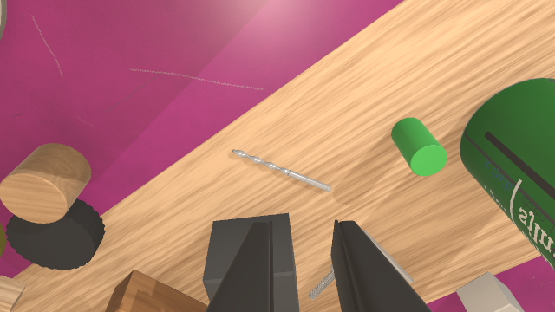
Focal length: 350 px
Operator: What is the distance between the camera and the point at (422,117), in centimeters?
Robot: It's 19.5 cm away.
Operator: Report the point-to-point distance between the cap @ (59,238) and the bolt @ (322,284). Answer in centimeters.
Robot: Estimated: 17.6 cm.
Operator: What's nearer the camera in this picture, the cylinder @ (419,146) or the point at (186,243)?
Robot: The nearer one is the cylinder @ (419,146).
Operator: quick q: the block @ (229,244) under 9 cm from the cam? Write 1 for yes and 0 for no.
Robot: 0
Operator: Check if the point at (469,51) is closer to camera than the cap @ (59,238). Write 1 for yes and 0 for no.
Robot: 1
